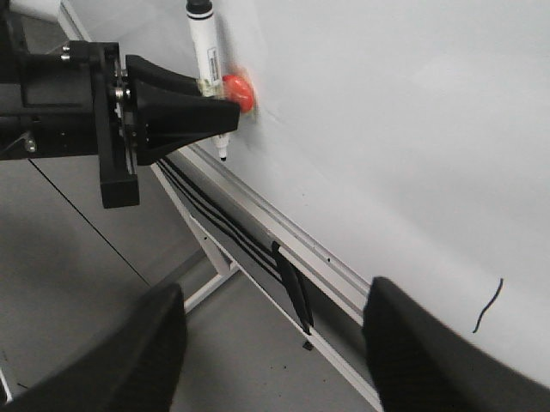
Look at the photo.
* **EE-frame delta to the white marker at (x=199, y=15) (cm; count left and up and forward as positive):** 4.6, 8.4, 18.0
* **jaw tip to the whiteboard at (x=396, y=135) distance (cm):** 11.3
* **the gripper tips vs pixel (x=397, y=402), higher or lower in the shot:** higher
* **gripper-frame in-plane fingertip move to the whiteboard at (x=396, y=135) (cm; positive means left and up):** -5.5, 2.9
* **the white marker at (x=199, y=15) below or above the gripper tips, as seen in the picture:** above
